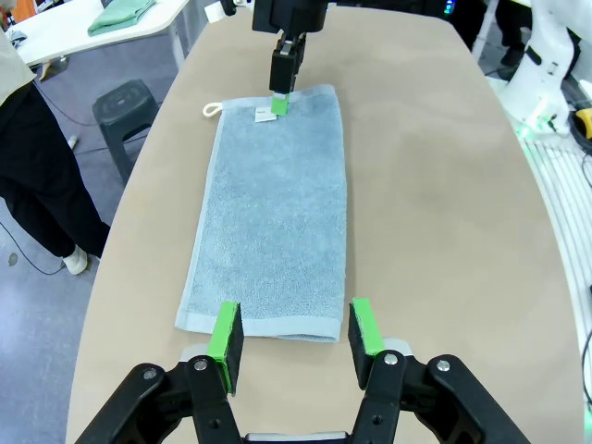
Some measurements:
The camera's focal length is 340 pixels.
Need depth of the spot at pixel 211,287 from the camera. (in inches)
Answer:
13.6 in
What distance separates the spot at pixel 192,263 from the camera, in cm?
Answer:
36.1 cm
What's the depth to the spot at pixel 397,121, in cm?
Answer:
47.2 cm
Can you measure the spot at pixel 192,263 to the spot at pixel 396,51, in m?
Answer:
0.548 m
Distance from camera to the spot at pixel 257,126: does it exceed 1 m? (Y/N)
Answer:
N
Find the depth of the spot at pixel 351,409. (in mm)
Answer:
282 mm
